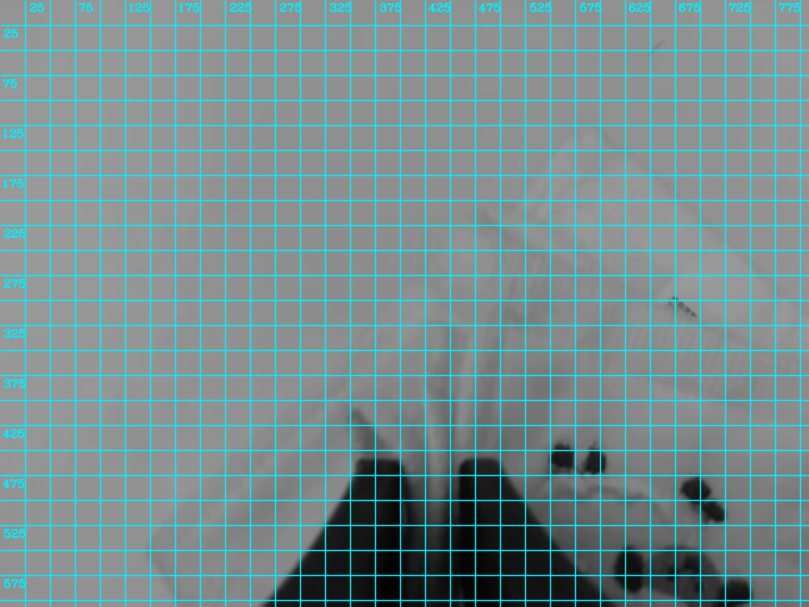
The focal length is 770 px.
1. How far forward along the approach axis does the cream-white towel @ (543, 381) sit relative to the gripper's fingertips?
5 cm.
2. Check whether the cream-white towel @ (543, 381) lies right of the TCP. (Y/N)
Y.
